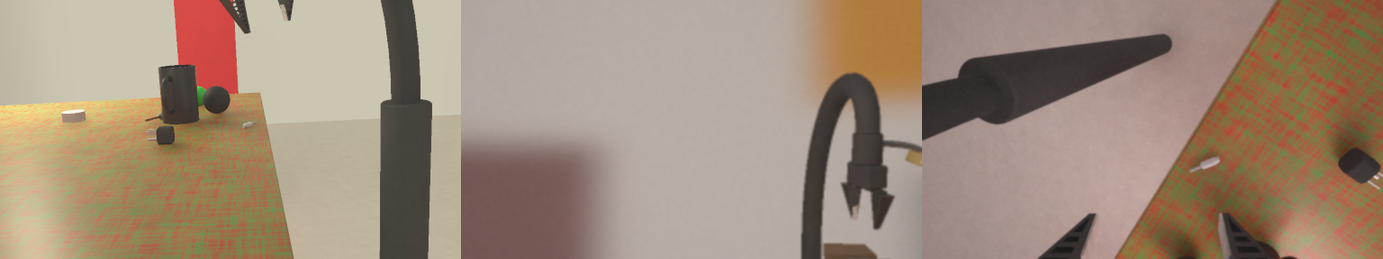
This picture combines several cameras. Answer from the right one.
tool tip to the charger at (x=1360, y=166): 0.223 metres
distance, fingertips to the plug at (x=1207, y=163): 0.170 metres
